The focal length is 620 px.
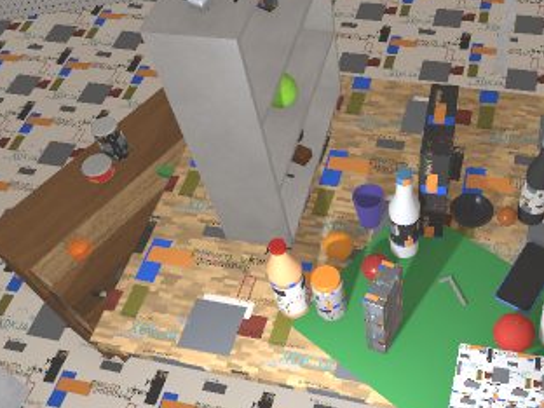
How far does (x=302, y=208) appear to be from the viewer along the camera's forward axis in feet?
4.560

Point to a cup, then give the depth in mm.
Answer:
(368,199), 1337 mm

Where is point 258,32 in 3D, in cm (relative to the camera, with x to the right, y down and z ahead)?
(-1.9, -32.0, 123.1)

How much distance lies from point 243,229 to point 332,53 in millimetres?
500

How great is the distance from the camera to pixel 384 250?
51.01 inches

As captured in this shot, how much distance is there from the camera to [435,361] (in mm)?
1117

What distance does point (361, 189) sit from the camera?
1313 millimetres

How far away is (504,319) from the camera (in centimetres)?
107.6

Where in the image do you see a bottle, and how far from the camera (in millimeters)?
(539, 182), 1165 millimeters

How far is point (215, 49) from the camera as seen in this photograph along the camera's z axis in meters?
0.967

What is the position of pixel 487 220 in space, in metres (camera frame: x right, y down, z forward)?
(0.459, 0.033, 1.276)

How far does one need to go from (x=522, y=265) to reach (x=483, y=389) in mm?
444

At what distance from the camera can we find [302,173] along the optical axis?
1.454 metres

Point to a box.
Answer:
(384,306)

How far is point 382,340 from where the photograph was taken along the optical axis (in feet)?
3.615
